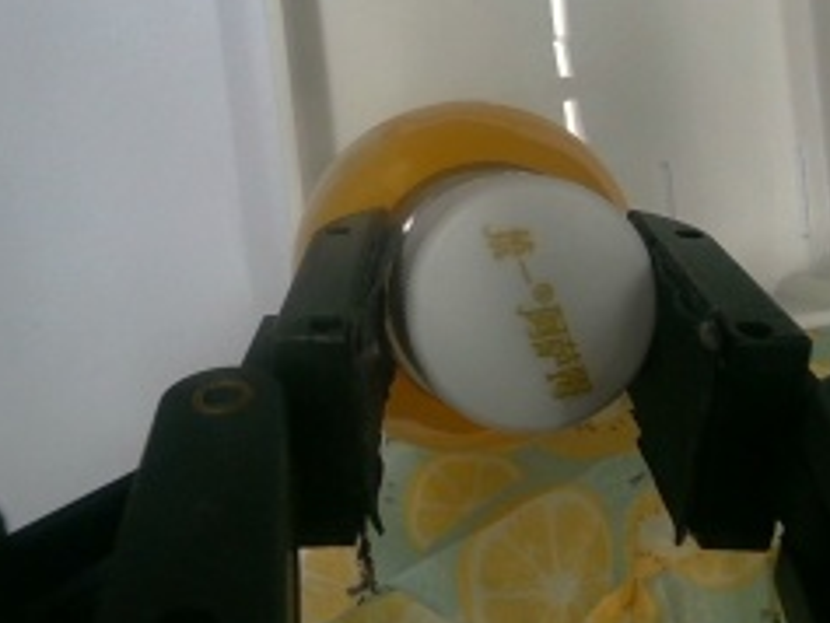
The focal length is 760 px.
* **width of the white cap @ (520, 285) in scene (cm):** 3.2
